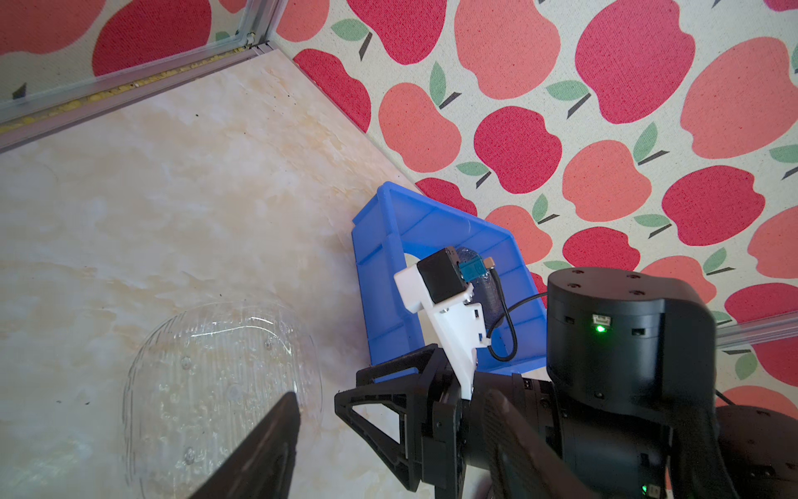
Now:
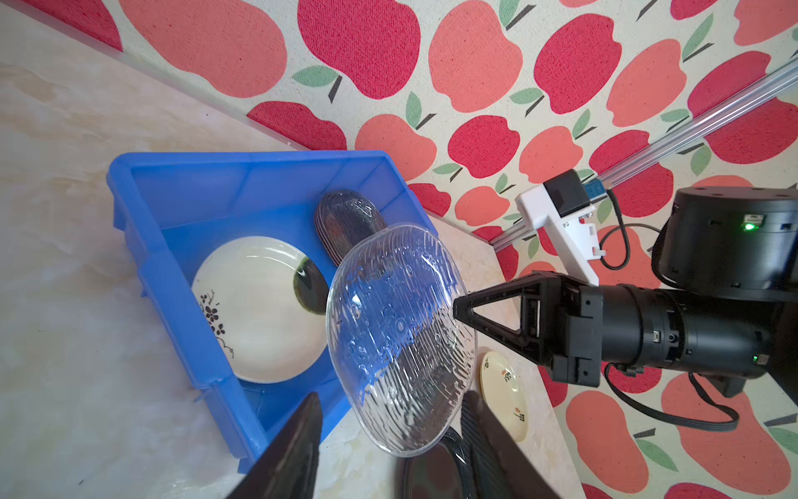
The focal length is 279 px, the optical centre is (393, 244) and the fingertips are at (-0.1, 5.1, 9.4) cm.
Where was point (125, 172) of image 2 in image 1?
[388, 192]
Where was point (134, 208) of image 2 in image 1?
[392, 218]
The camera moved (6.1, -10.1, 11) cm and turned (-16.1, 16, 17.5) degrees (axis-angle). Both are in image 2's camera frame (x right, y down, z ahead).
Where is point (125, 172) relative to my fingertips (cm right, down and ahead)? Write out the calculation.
Match in image 1: (388, 192)
Lens distortion: small
Corrected for the turn = (388, 192) rotated by (16.1, -16, -17.5) degrees = (272, 117)
Shift in x = 272 - 125 = 147 px
Pixels from centre = 272 - 393 = -121 px
Depth = (focal length × move right - pixels from centre × move ahead) / shift = (279 × 6.1 - (-121) × 11) / 147 = (1701.9 - (-1331)) / 147 = 3032.9 / 147 = 20.6 cm
Right of the camera ≈ -19.8 cm
Down from the camera ≈ -5.0 cm
From the fingertips = (right, down, depth) - fingertips = (-19.8, -5.0, 20.6) - (-0.1, 5.1, 9.4) = (-19.7, -10.1, 11.2) cm
Between the fingers? no
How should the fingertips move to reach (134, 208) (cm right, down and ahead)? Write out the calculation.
Match in image 1: (392, 218)
Lens distortion: small
Corrected for the turn = (392, 218) rotated by (16.1, -16, -17.5) degrees = (288, 147)
Shift in x = 288 - 134 = 154 px
Pixels from centre = 288 - 393 = -105 px
Depth = (focal length × move right - pixels from centre × move ahead) / shift = (279 × 6.1 - (-105) × 11) / 154 = (1701.9 - (-1155)) / 154 = 2856.9 / 154 = 18.6 cm
Right of the camera ≈ -17.2 cm
Down from the camera ≈ -2.2 cm
From the fingertips = (right, down, depth) - fingertips = (-17.2, -2.2, 18.6) - (-0.1, 5.1, 9.4) = (-17.1, -7.3, 9.2) cm
Between the fingers? no
